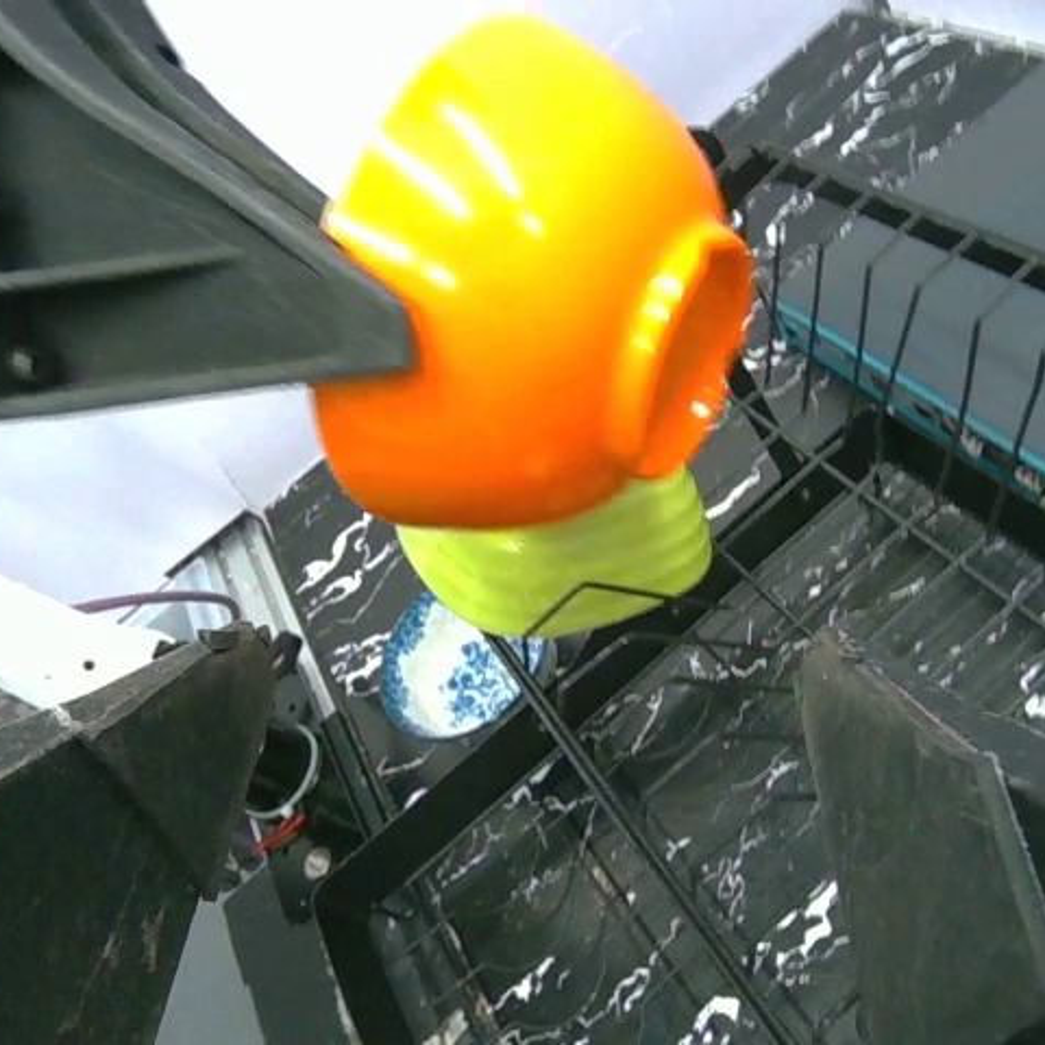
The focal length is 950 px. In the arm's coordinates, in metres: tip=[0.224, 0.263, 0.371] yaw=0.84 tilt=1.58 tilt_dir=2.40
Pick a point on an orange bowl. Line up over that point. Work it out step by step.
Orange bowl: pixel (527, 207)
Spot straight below the gripper: (924, 1038)
Gap right in the picture ~ 0.016 m, ignoring height (the point only appears left of the landing spot because of the viewpoint)
Gap up in the picture ~ 0.068 m
Picture right, in the arm's axes = (cos(yaw), sin(yaw)) = (cos(0.84), sin(0.84)) = (0.667, 0.745)
Picture up, in the arm's axes = (-sin(yaw), cos(yaw)) = (-0.745, 0.667)
Move = gap right * picture right + gap up * picture up = 0.016 * (0.667, 0.745) + 0.068 * (-0.745, 0.667) = (-0.040, 0.057) m
New position = tip + move = (0.224, 0.263) + (-0.040, 0.057) = (0.184, 0.320) m
Length of the move = sqrt((-0.040)**2 + 0.057**2) = 0.070 m
Already lined up (within 0.02 m)? 0.070 >= 0.02, so no
